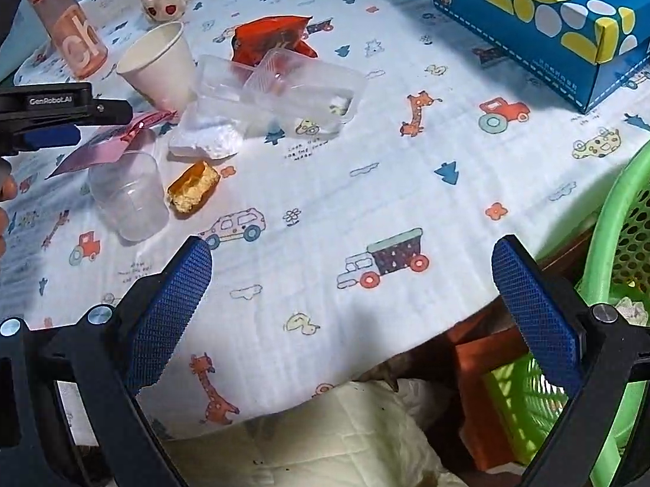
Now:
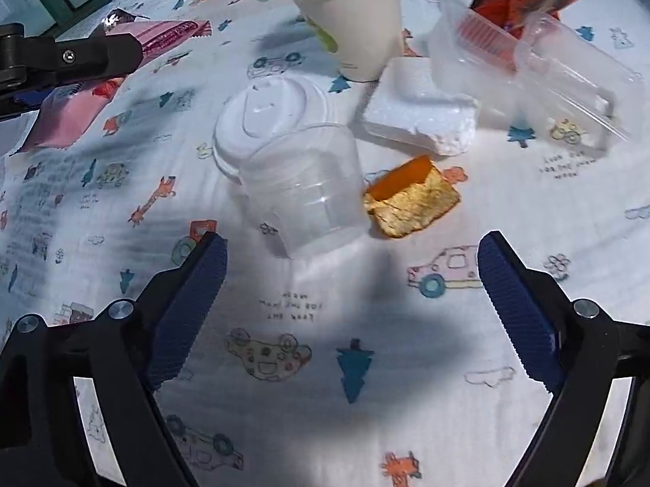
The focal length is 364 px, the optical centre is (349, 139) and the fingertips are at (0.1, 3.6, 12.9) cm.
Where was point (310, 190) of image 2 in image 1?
[137, 199]
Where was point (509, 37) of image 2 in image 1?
[254, 72]
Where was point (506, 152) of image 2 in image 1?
[263, 149]
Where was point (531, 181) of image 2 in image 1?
[276, 165]
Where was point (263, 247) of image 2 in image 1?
[119, 240]
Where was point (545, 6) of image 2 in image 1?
[280, 43]
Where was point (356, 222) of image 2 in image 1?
[164, 209]
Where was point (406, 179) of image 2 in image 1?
[189, 178]
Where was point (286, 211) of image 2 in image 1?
[125, 215]
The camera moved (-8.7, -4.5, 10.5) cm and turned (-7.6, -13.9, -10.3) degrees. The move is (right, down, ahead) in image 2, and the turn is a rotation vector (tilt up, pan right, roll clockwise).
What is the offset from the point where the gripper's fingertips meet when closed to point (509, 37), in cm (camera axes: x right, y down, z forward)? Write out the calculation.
In image 1: (254, 72)
Lens distortion: too large to triangulate
Estimated depth ≈ 18.6 cm
Right of the camera ≈ 9.1 cm
Down from the camera ≈ -5.8 cm
Offset = (right, down, depth) - fingertips = (9.1, -5.8, 18.6) - (0.1, 3.6, 12.9) = (9.0, -9.4, 5.7) cm
Would the fingertips close on that exact spot? no
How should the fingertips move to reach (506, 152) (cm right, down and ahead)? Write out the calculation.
In image 1: (263, 149)
Lens distortion: too large to triangulate
Estimated depth ≈ 19.7 cm
Right of the camera ≈ 9.2 cm
Down from the camera ≈ 0.7 cm
Offset = (right, down, depth) - fingertips = (9.2, 0.7, 19.7) - (0.1, 3.6, 12.9) = (9.1, -2.9, 6.8) cm
Would the fingertips close on that exact spot? no
